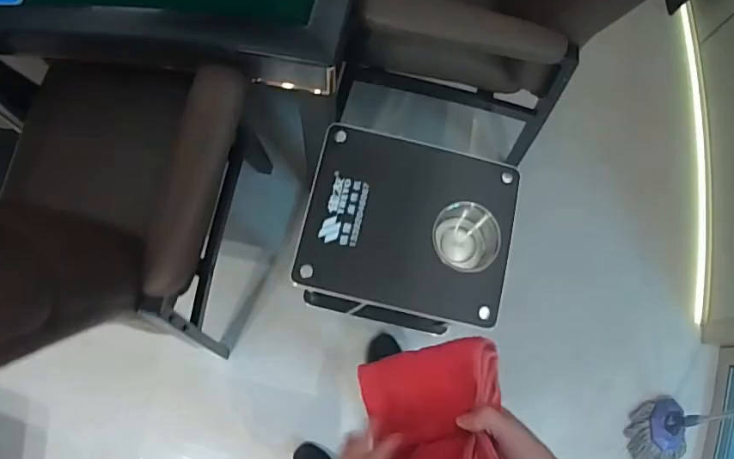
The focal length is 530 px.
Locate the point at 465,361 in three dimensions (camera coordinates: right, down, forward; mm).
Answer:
(91, 119, 464)

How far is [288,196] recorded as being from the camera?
1.507 meters

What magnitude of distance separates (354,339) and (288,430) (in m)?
0.316

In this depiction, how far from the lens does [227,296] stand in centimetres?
145.7

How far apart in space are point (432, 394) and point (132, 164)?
0.926 meters

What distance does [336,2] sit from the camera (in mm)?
835

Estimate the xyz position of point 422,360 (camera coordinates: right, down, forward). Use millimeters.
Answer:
(54, 124, 493)

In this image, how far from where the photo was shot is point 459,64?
1.157m

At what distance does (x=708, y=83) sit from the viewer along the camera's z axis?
1.777 meters

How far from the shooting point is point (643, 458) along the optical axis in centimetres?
147.3

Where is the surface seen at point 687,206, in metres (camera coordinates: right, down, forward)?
(1.188, -0.097, 1.690)

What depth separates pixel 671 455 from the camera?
145.2 centimetres

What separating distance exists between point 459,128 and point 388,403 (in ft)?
4.161

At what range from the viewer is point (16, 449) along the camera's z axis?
1.300 metres

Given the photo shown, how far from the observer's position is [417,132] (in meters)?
1.560

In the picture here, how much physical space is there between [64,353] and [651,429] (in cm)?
183.4
